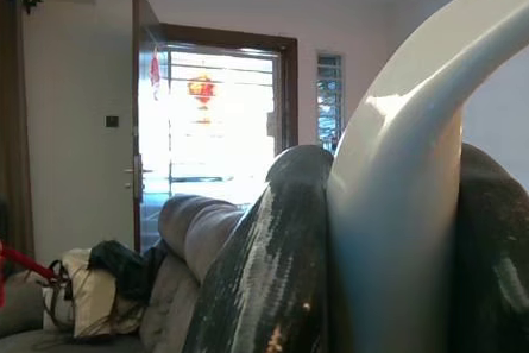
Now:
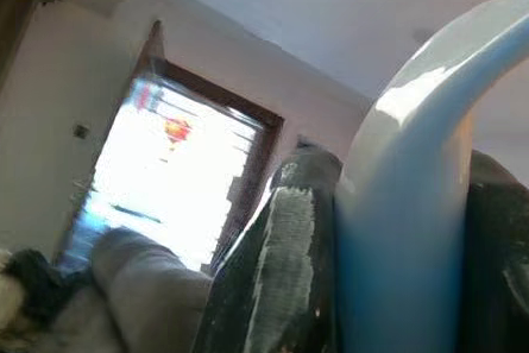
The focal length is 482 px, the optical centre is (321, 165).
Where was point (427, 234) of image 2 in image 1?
moved
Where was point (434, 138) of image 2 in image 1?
moved
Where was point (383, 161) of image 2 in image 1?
moved
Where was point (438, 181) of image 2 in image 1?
moved
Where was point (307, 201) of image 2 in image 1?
moved
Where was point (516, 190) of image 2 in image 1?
on the gripper
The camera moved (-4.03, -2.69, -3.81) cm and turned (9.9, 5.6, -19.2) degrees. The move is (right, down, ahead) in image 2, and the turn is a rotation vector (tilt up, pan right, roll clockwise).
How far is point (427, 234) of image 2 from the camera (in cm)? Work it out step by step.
In image 1: it moved, so can't triangulate
Depth ≈ 6.7 cm
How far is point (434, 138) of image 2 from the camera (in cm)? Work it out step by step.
In image 1: it moved, so can't triangulate
Depth ≈ 6.4 cm
